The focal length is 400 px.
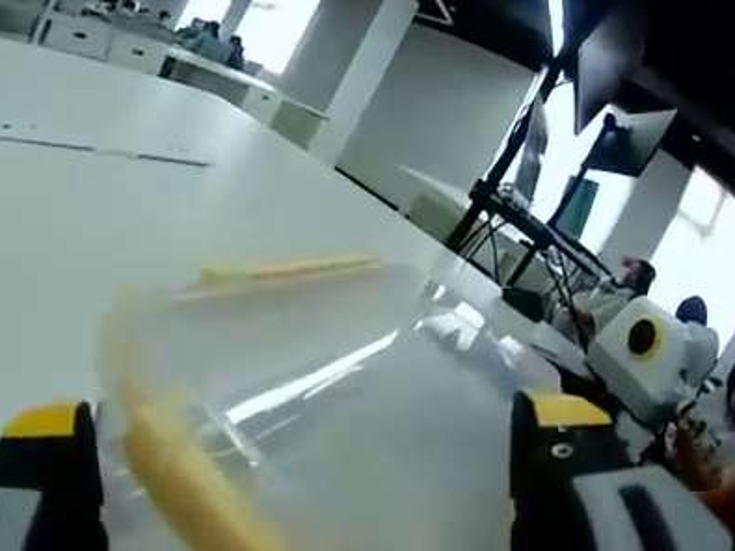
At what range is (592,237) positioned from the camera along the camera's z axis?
4.217 meters

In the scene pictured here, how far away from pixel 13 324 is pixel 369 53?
4.468 metres

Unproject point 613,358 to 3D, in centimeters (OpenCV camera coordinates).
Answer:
(17.6, 6.4, 23.6)

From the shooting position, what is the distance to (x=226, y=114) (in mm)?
835

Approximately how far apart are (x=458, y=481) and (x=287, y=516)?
0.382 ft

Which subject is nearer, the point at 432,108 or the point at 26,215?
the point at 26,215

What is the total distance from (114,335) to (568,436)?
192mm

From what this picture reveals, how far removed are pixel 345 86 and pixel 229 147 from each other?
3.772 metres

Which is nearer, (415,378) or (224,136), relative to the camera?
(415,378)

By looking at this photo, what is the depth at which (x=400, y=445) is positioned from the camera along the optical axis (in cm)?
21.8

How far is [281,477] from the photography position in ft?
0.514

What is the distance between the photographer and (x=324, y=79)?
3.881 meters

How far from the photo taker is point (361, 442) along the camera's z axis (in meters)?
0.204

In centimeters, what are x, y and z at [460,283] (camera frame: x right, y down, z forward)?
(14.6, 1.5, 60.7)

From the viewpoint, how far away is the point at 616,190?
4.021 m

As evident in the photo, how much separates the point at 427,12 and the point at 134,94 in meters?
4.845

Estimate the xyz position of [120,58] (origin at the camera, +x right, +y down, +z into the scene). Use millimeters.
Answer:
(-1393, -1227, 1671)

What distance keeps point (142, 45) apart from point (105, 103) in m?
2.004

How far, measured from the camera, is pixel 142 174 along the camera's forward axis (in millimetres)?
331

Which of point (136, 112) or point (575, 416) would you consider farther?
point (136, 112)

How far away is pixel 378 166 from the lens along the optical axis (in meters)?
4.994

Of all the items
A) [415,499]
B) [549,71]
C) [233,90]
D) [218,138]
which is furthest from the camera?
[233,90]

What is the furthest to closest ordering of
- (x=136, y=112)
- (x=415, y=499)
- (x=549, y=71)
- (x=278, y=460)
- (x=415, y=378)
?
(x=549, y=71) > (x=136, y=112) > (x=415, y=378) > (x=415, y=499) > (x=278, y=460)
